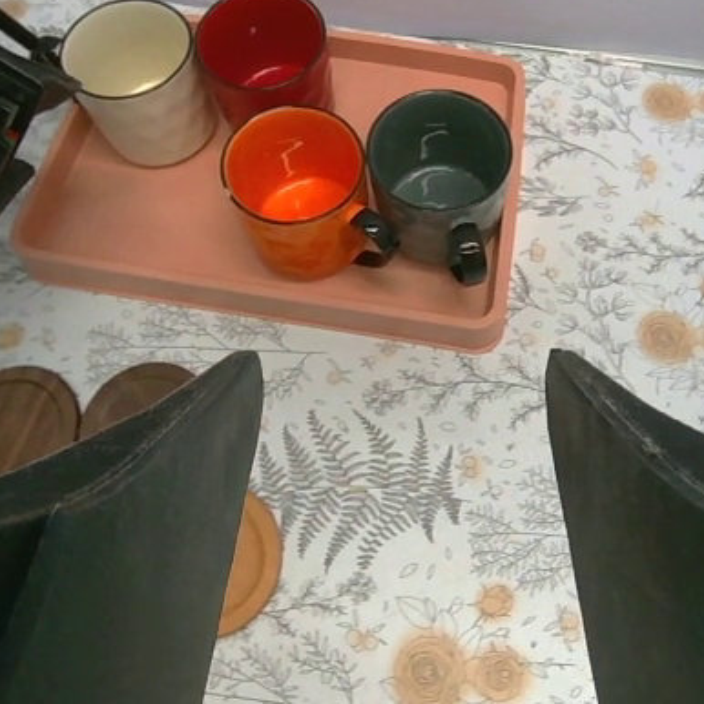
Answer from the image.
Query: If this photo were rotated 90 degrees clockwise, would the orange cup at x=296, y=185 end up below or above the dark green cup at x=440, y=157?
Result: above
Query: If the picture were rotated 90 degrees to the right, would the orange cup at x=296, y=185 sit below or above the dark green cup at x=440, y=157?
Result: above
Query: Scanning the camera image from right to left, does the red cup at x=263, y=44 show up earlier than the gripper?
Result: no
Query: To get the pink tray at x=135, y=230 out of the picture by the longest sideways route, do I slide it right or left?
Result: right
